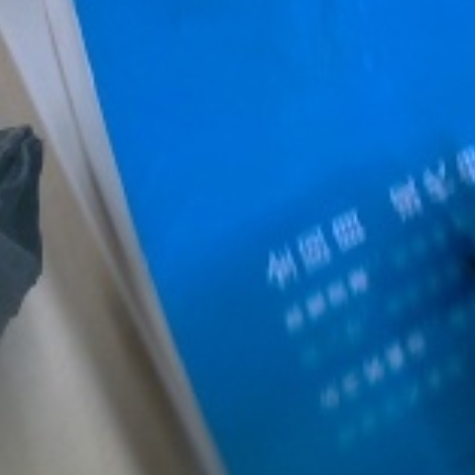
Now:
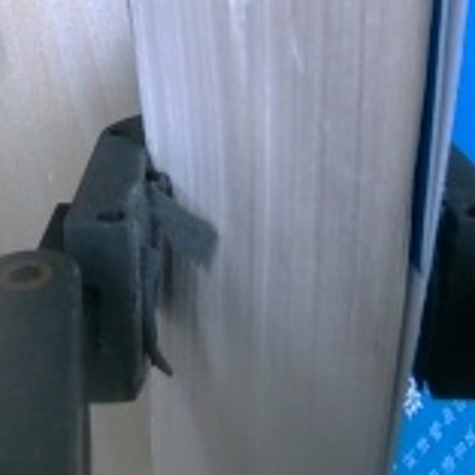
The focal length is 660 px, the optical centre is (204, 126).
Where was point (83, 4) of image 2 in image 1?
out of view
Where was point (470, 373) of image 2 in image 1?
on the gripper
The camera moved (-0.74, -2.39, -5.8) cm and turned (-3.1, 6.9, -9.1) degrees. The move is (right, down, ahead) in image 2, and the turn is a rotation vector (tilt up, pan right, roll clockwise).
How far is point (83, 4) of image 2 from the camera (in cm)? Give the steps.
Match in image 1: out of view, so can't triangulate
Depth by eye: about 21.5 cm
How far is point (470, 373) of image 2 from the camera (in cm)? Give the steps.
Match in image 1: it moves with the camera, so can't triangulate
Depth by eye: about 8.0 cm
